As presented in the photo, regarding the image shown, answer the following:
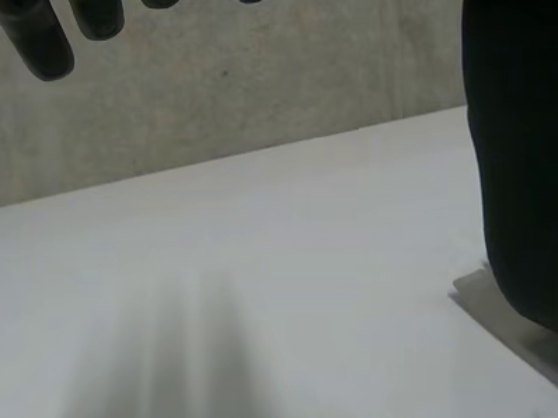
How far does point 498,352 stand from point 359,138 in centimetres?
41.4

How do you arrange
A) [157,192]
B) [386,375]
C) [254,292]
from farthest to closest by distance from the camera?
1. [157,192]
2. [254,292]
3. [386,375]

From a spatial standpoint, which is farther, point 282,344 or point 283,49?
point 283,49

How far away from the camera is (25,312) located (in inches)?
16.08

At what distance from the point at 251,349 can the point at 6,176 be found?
0.462 metres

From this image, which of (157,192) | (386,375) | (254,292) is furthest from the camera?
(157,192)

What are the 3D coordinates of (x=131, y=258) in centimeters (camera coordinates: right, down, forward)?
(-12.6, 4.3, 46.8)

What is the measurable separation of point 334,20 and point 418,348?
0.466 metres

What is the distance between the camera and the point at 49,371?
336 millimetres

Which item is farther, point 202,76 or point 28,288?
point 202,76

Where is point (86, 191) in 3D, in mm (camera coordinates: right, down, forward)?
(-230, -21, 653)

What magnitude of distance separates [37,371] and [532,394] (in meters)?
0.279

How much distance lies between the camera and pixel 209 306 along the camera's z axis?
38.1cm

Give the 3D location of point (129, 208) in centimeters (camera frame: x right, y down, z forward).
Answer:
(-15.7, -0.1, 57.5)

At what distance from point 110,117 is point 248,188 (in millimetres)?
203

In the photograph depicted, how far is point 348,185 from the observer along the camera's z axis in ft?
1.757

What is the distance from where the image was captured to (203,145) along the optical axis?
2.210 feet

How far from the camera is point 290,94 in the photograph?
0.672m

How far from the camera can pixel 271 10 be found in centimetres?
63.8

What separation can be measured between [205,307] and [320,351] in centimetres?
10.2

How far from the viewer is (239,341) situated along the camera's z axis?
0.335 meters

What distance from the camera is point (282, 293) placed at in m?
0.378

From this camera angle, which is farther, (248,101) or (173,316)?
(248,101)
